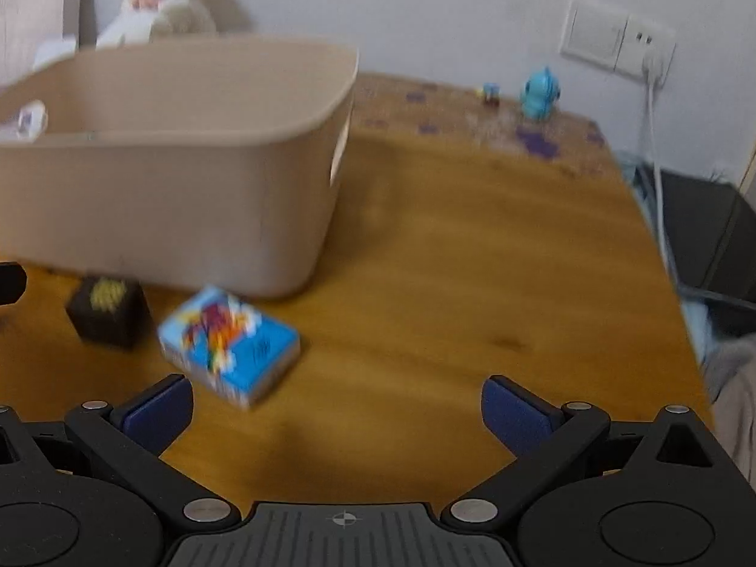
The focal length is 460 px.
The blue box seen at (229, 343) is roughly 5.1 centimetres across.
Between the blue box seen at (229, 343) and the wall socket seen at (616, 40), the one that comes first in depth is the blue box.
